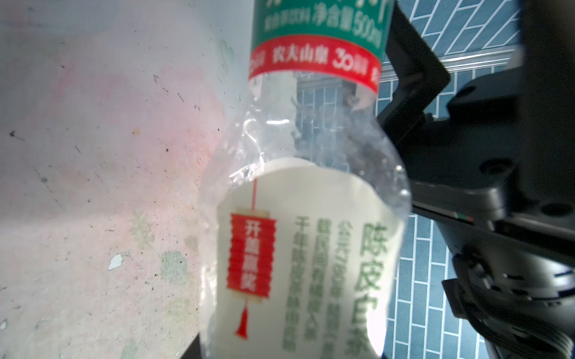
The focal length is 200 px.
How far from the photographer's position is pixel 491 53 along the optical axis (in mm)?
537

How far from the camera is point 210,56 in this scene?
267 millimetres

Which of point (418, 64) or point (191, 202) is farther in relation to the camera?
point (191, 202)

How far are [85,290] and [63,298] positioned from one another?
0.01 meters

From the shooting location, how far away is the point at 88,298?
6.00 inches

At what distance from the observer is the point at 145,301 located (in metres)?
0.20

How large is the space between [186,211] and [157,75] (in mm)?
134

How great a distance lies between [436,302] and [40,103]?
34.03 inches

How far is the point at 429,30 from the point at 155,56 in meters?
0.61

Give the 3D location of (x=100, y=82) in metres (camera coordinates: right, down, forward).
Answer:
(-0.137, -0.082, 0.154)

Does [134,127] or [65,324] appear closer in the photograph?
[65,324]

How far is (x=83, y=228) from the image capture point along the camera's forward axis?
14.8cm

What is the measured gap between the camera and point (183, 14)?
0.22m

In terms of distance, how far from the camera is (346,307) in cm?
5.4

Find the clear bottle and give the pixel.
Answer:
(299,130)

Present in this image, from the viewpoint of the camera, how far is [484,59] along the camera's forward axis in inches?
21.57

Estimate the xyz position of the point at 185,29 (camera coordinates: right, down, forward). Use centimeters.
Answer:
(-10.7, -17.6, 22.7)
